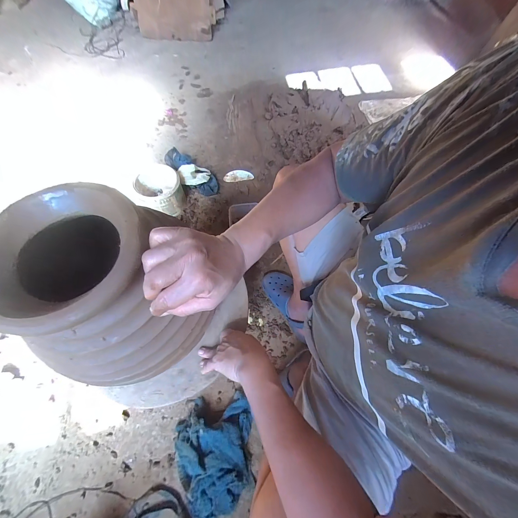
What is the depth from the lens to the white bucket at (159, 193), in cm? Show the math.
Edge pixels: (134, 190), (183, 190)
Real size parallel to the image plane: about 20.9 cm
Size in the image = 183 - 134 = 49 px
Focal length: about 220 px
Distance = focal length * real size / size in the image = 220 * 20.9 / 49 = 93.8 cm
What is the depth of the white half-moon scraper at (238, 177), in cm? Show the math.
Edge pixels: (223, 179), (253, 174)
Real size parallel to the image plane: about 14.7 cm
Size in the image = sqrt((253 - 223)^2 + (179 - 174)^2) = 30 px
Distance = focal length * real size / size in the image = 220 * 14.7 / 30 = 107.8 cm
